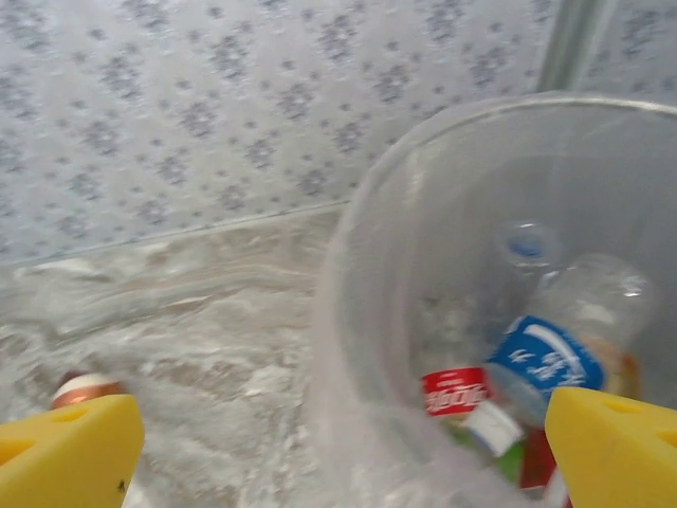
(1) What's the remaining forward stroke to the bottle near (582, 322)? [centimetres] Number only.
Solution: 17.9
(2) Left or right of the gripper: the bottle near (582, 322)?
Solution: right
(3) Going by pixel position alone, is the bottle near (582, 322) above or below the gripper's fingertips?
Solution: above
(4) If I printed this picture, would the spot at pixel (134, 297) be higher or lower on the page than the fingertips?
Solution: higher
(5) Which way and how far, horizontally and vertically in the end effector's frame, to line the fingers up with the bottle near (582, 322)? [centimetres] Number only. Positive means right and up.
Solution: (17.6, -10.0)
